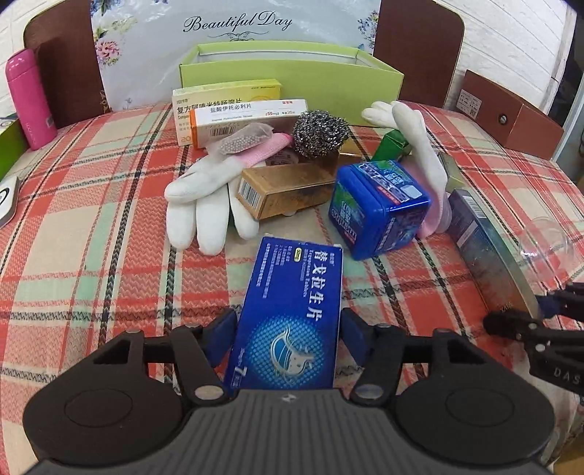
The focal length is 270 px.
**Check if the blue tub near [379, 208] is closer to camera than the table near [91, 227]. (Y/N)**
Y

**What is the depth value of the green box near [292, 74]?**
271 millimetres

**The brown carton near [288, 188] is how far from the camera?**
192 millimetres

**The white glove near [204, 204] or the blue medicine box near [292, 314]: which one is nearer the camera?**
the blue medicine box

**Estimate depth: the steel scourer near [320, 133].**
214 millimetres

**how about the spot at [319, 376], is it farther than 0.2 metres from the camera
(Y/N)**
N

